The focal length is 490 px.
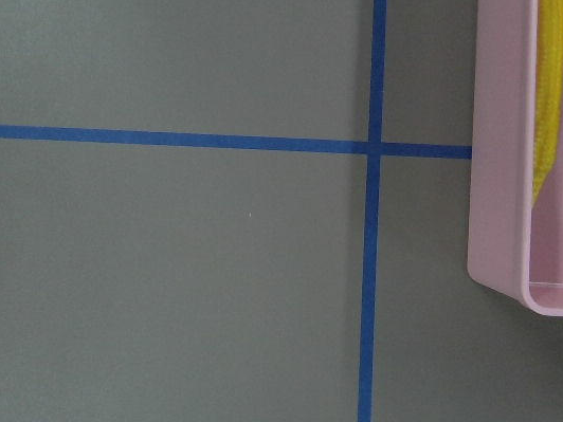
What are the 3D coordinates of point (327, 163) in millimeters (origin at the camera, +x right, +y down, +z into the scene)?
(35, -36, 373)

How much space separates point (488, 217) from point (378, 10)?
6.92 inches

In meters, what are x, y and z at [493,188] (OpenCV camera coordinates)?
(0.137, -0.014, 0.324)

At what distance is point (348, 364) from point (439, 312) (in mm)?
78

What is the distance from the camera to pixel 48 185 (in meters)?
0.368

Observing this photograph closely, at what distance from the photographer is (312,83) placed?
37.5cm

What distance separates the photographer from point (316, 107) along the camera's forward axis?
0.375 meters

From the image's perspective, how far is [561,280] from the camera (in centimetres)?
36.9

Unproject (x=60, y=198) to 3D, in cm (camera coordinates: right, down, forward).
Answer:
(-16.6, -1.0, 36.7)

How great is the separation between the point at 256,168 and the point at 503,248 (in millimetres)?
177

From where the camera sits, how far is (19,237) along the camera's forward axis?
36.5 centimetres

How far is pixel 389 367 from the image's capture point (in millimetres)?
365

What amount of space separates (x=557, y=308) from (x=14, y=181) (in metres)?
0.372

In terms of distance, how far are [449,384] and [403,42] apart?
0.848 feet

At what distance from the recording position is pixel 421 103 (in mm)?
376

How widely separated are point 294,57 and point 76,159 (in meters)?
0.181

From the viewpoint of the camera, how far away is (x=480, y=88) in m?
0.359

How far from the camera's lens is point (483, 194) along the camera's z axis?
343 millimetres
